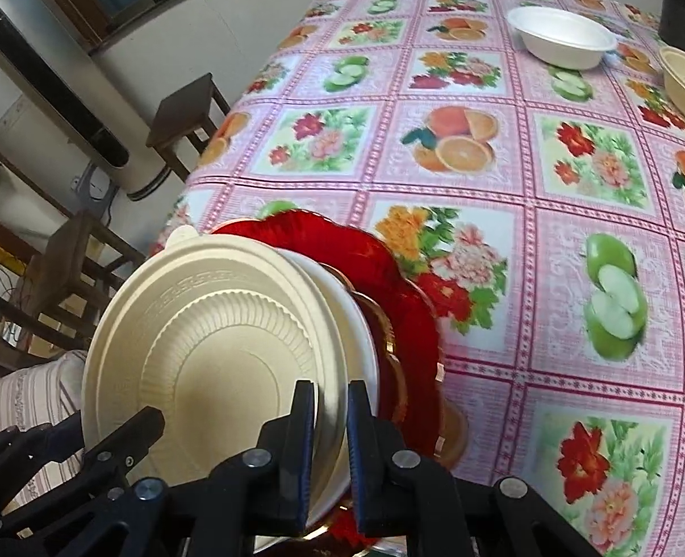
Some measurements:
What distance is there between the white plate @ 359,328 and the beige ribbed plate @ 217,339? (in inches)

3.6

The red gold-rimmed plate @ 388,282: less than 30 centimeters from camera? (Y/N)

Y

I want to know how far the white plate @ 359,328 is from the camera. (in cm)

12.5

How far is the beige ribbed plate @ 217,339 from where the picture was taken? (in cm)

17.6

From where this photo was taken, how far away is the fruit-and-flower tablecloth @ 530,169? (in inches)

9.0

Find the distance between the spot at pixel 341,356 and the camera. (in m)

0.115

